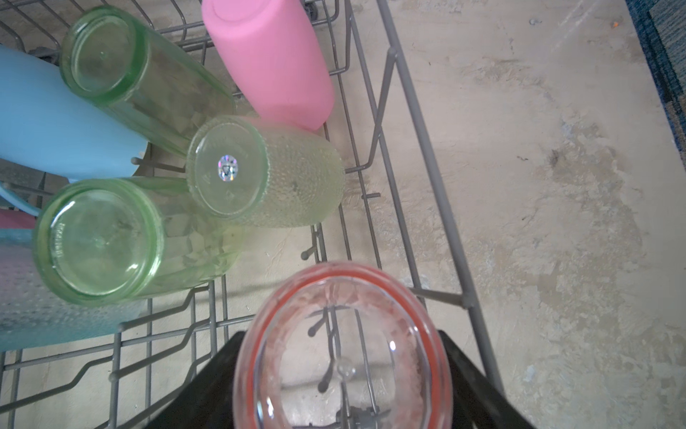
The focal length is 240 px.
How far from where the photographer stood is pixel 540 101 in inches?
11.67

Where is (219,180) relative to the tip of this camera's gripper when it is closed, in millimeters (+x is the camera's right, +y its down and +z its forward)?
(-63, -66, 35)

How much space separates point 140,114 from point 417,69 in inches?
11.82

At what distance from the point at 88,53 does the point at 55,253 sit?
0.129 metres

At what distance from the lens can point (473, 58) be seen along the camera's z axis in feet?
1.030

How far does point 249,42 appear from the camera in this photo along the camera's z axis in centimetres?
14.9

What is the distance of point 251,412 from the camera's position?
0.221ft

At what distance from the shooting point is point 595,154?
27.8 cm

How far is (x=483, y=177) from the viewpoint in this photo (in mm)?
274

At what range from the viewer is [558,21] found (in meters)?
0.326

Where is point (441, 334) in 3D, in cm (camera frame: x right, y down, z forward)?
(3.8, 4.3, 8.9)

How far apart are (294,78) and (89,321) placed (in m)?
0.217

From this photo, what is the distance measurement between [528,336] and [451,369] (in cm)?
22.6

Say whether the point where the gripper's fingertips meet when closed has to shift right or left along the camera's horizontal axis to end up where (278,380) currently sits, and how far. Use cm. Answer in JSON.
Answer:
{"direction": "left", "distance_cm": 1.7}

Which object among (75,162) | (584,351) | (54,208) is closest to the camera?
(54,208)

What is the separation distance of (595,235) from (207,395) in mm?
363

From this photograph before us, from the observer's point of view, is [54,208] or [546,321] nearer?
[54,208]

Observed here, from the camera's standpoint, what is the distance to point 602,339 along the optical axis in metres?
0.232

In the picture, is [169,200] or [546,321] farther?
[546,321]

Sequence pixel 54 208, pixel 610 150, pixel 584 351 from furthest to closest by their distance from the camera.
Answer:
pixel 610 150 → pixel 584 351 → pixel 54 208

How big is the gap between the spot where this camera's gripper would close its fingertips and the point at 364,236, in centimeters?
17.1

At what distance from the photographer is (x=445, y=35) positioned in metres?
0.324

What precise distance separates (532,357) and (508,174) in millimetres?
175

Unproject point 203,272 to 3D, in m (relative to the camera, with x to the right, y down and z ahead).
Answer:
(-0.093, 0.039, 0.165)

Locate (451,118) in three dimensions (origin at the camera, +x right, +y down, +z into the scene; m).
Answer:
(0.136, -0.106, 0.293)

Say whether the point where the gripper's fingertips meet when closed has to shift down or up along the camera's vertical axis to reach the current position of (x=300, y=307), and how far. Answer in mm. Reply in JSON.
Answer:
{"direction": "up", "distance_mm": 21}

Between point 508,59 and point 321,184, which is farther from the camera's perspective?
point 508,59
